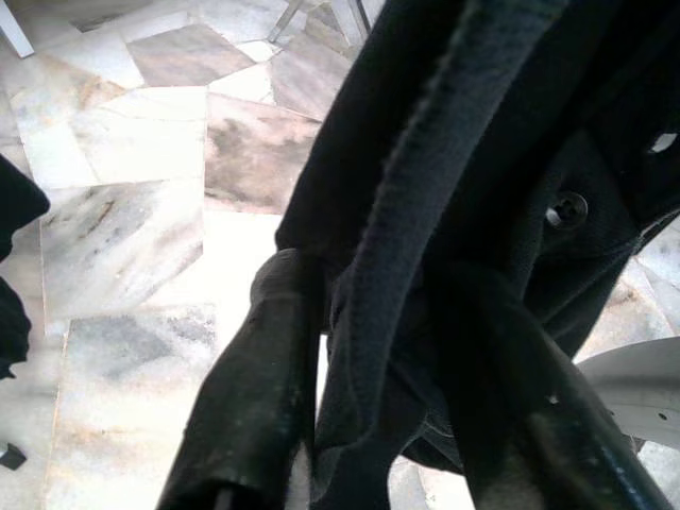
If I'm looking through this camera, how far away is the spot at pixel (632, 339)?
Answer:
Maybe 891 millimetres.
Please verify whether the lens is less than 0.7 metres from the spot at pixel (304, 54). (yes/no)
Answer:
No.
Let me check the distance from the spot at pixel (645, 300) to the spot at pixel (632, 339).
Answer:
They're about 110 millimetres apart.
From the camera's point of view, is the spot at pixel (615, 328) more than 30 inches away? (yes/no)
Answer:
Yes.
